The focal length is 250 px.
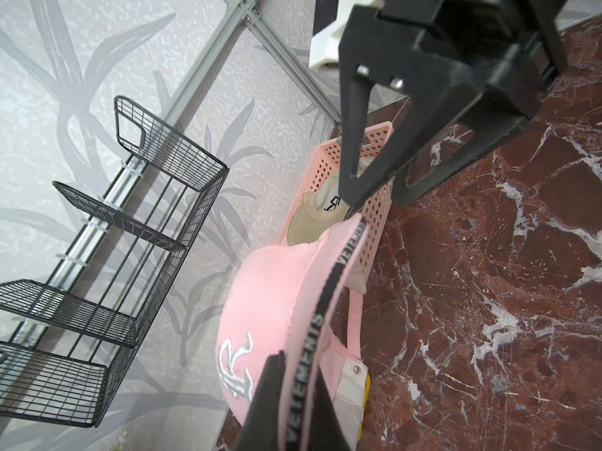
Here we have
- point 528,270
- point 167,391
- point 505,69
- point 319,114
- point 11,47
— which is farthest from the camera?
point 319,114

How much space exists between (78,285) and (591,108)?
79.9 cm

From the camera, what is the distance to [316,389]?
73mm

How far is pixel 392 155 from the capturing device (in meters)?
0.123

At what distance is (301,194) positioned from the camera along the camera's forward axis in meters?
0.612

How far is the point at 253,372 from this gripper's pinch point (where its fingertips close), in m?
0.052

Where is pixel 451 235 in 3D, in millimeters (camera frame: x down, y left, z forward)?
(15, -228, 394)

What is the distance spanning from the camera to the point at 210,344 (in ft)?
1.868

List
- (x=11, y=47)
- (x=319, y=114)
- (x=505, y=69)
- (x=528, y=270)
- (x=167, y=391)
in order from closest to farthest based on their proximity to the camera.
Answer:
(x=505, y=69) < (x=528, y=270) < (x=11, y=47) < (x=167, y=391) < (x=319, y=114)

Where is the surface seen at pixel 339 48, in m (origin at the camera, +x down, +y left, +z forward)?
(-0.085, -0.020, 0.130)

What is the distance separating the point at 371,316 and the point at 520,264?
0.682 feet

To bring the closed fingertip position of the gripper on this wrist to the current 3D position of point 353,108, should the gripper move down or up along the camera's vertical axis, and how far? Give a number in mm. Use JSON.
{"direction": "up", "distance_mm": 109}

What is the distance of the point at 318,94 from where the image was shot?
2.541 ft

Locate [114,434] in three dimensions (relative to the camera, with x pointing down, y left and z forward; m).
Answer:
(0.358, 0.341, 0.452)

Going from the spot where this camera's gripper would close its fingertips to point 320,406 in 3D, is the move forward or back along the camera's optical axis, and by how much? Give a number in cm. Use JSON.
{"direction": "back", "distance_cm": 2.8}

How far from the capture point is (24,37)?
393 millimetres

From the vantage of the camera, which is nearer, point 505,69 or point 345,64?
point 505,69

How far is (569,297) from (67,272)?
66.6 centimetres

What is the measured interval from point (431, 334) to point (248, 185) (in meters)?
0.490

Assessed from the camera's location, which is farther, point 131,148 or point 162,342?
point 162,342

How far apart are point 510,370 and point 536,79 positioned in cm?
29.1

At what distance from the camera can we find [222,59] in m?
0.610

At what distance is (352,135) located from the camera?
0.465 feet

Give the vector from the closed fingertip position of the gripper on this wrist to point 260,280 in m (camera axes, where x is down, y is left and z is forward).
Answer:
(-0.016, 0.023, 0.073)

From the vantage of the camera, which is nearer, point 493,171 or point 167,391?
point 493,171

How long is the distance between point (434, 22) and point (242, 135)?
595 mm

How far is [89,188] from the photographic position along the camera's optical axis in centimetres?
44.1
